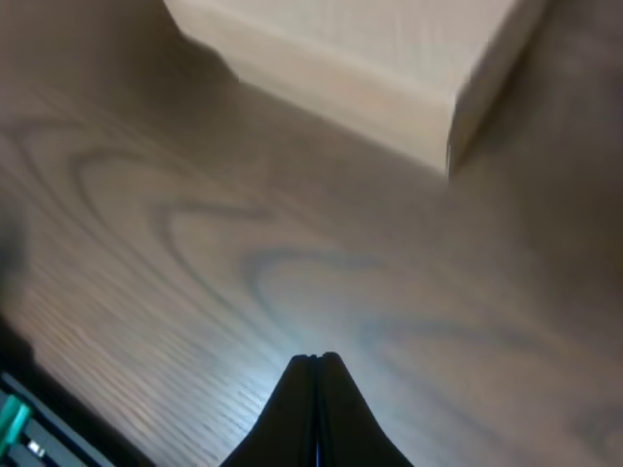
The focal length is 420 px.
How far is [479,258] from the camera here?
0.270 m

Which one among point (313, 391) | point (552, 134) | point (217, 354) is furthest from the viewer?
point (217, 354)

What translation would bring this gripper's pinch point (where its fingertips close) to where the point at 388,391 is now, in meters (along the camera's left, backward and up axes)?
(-0.048, -0.175, -0.067)

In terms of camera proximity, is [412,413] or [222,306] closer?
[412,413]

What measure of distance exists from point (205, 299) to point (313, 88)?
0.569 ft

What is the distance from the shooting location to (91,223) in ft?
1.207

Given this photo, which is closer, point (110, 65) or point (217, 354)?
point (217, 354)

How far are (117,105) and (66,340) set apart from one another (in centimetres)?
21.1

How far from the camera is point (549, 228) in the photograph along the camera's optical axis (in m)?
0.262

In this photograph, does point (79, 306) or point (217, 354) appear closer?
point (217, 354)

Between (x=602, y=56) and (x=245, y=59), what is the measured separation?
0.773 ft

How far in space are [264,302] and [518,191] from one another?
7.47 inches

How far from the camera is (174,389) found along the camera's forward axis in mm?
313

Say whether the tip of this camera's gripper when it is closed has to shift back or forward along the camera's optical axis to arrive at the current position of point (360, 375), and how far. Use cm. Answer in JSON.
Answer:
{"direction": "forward", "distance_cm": 18.2}

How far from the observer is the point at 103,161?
378 millimetres

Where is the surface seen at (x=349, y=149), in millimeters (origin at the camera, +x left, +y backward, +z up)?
(-29, -312, 62)

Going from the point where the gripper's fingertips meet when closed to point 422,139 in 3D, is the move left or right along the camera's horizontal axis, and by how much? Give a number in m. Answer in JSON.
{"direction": "right", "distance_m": 0.058}

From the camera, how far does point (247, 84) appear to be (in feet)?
1.151

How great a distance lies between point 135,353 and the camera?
329mm

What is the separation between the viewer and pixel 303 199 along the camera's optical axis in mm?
314

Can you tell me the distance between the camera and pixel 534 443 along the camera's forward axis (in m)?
0.241

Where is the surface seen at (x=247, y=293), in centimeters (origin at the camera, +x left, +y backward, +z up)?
(4.7, -31.1, -4.4)

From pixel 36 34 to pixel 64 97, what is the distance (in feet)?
0.318

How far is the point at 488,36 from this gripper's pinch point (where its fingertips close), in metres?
0.175

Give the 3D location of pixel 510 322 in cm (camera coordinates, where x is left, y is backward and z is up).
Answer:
(-12.3, -25.7, -5.5)

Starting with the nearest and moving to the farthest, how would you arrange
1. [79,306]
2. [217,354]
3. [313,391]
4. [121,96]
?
[313,391]
[217,354]
[79,306]
[121,96]

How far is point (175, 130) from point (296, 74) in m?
0.159
